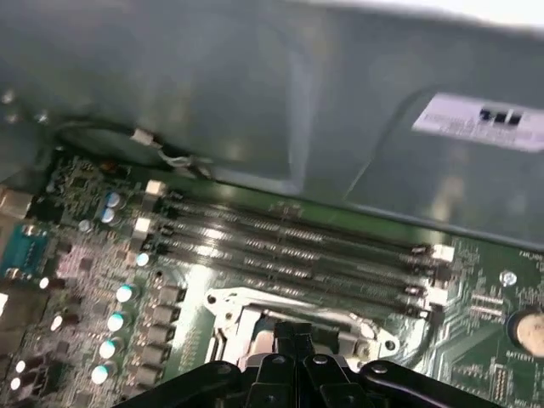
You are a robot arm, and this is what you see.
camera distance: point column 376, row 315 less than point column 116, row 88?

No.

camera distance: point column 280, row 114 less than point column 193, row 18?

No.

camera distance: point column 73, row 286 less than point column 224, row 154?

No.

Estimate how far from the lens point column 342, row 325 is. Give it in centimeters. Round it.

17 centimeters.

What distance separates point column 342, row 325 from point column 116, row 88? Give it in centimeters. Round it.

14 centimeters.

Give the 3D distance separating point column 193, row 18 and point column 73, row 286. Give it in centimeters. Round it.

17 centimeters.

What distance is there between point column 280, row 114 and point column 376, row 315? Give it in centimeters. Round it.

12 centimeters.

